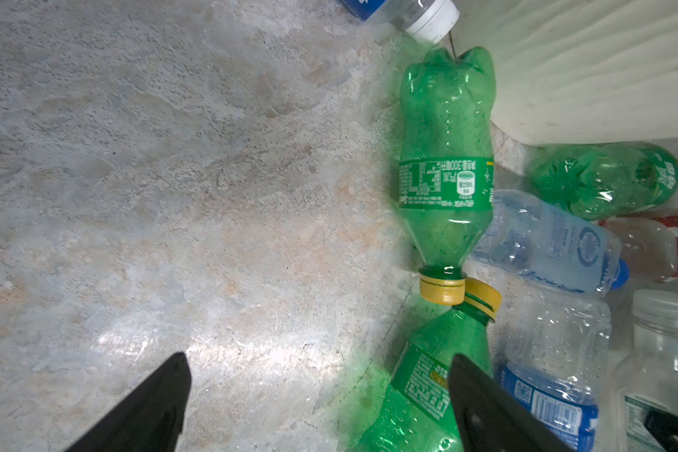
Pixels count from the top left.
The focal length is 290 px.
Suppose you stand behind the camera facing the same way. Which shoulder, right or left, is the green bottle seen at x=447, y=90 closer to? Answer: Right
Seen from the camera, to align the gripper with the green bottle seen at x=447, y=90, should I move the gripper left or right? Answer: Right
